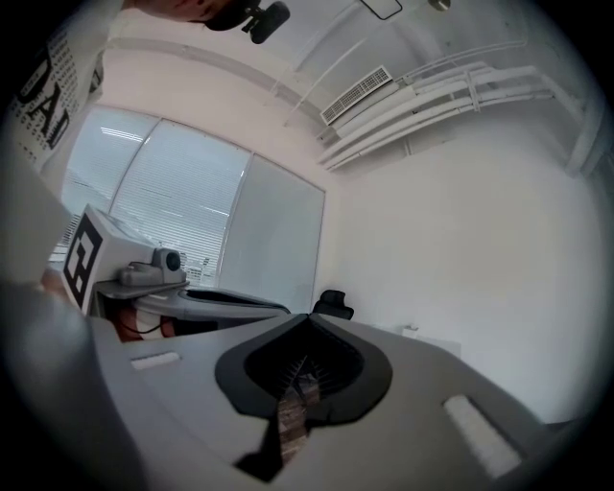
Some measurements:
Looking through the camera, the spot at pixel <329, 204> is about 2.011 m away.
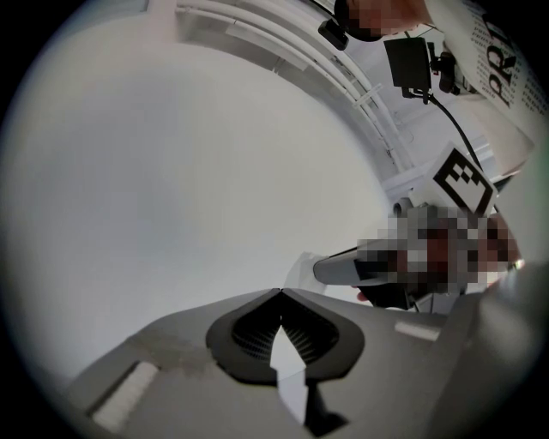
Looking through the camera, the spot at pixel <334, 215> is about 0.596 m away.
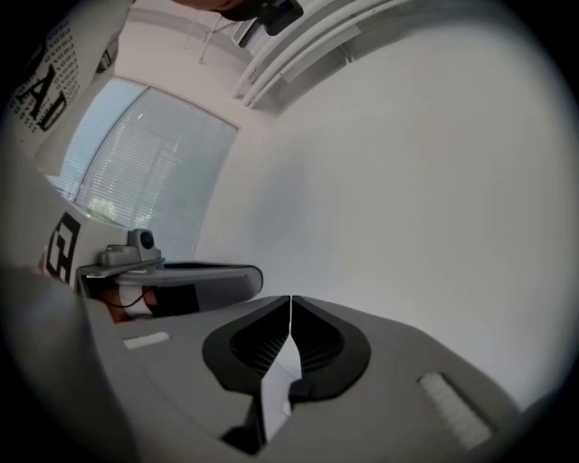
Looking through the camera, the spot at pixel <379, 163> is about 0.372 m away.
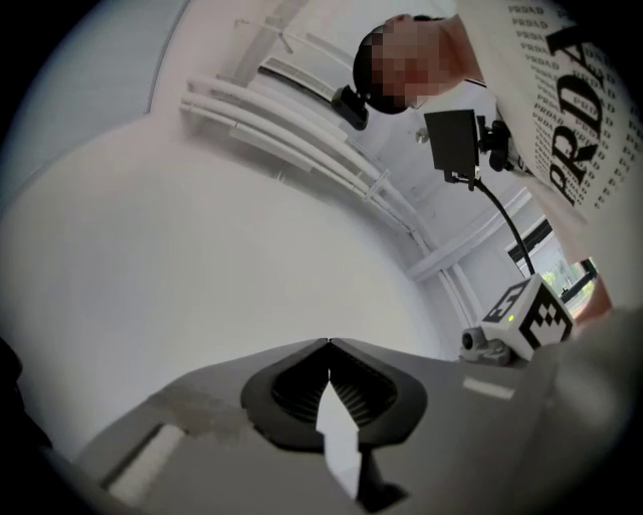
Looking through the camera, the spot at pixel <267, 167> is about 1.211 m away.
